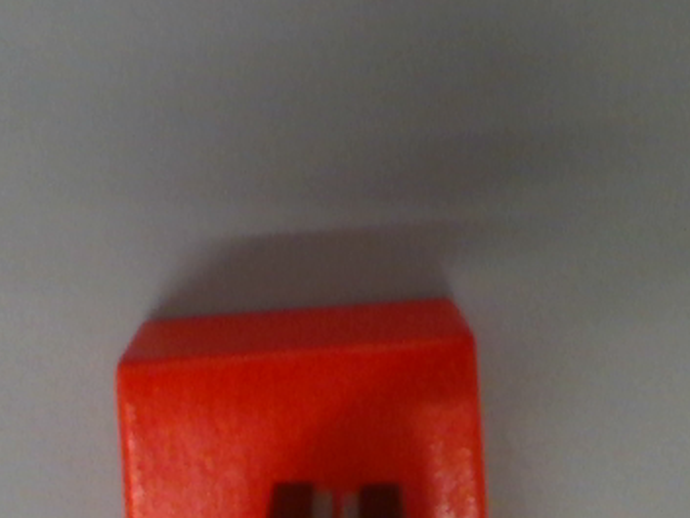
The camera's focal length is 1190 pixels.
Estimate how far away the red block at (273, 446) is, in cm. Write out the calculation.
Real span ≈ 4.5 cm
Edge pixels: (121, 455), (481, 434)
Apparent span = sqrt((481 - 121)^2 + (455 - 434)^2) = 361 px
Distance from the camera = focal length * real span / apparent span = 1190 * 4.5 / 361 = 14.8 cm
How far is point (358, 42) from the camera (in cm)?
16.6
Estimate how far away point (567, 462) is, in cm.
17.1
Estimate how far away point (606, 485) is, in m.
0.17
